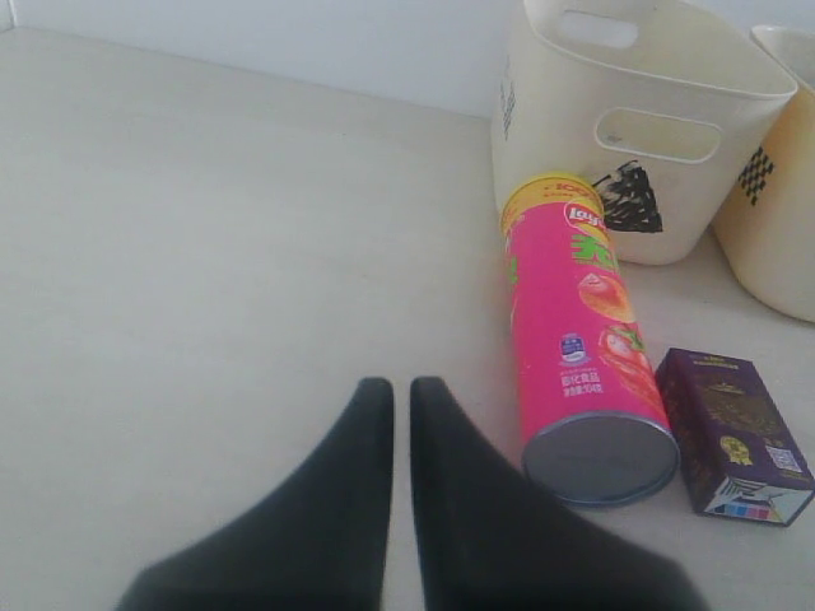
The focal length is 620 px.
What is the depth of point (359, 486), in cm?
7.5
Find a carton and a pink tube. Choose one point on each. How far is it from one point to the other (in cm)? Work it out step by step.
Carton: at (737, 434), depth ~ 30.2 cm
Pink tube: at (581, 330), depth ~ 30.6 cm
Offset across the image ~ 8.8 cm
Depth offset = 30.6 - 30.2 = 0.4 cm
Total distance = sqrt(offset across the image**2 + depth offset**2) = sqrt(8.8**2 + 0.4**2) = 8.8 cm
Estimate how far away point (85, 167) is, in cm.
46.5
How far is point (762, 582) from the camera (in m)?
0.29
